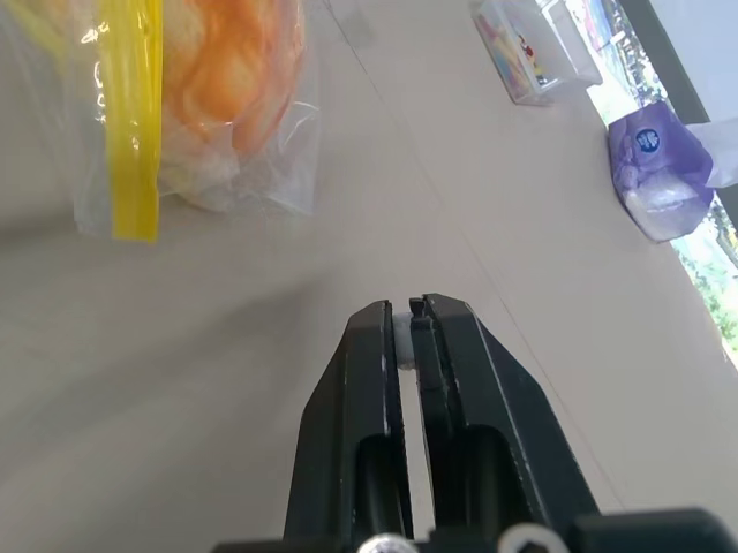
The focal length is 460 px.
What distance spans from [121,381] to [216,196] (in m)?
0.057

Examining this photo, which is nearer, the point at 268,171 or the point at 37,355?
the point at 37,355

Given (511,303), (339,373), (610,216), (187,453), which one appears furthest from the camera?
(610,216)

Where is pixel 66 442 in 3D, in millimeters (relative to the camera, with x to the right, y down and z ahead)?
(-61, 34, 92)

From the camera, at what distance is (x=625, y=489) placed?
0.243 metres

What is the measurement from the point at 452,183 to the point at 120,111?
0.175 meters

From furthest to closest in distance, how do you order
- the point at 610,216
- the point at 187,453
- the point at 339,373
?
the point at 610,216
the point at 187,453
the point at 339,373

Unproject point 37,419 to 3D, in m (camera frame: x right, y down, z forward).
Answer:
(-0.066, 0.029, 0.091)

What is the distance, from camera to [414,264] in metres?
0.191

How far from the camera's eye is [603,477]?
0.232 metres

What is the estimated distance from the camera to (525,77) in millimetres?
334

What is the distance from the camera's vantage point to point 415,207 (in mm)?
206

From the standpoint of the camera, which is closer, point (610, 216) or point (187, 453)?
point (187, 453)

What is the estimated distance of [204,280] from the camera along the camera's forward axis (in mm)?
123

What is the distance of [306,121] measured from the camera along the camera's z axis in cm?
16.7

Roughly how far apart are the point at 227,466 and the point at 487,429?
0.076m

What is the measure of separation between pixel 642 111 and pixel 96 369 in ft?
1.483

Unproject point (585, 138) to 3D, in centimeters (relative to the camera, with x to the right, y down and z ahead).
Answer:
(20.3, -12.6, 41.6)

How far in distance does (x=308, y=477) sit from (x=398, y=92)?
0.207m

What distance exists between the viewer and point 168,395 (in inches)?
4.25

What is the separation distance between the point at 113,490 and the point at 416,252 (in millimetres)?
137

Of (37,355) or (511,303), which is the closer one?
(37,355)

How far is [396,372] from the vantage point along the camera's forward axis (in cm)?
7.4
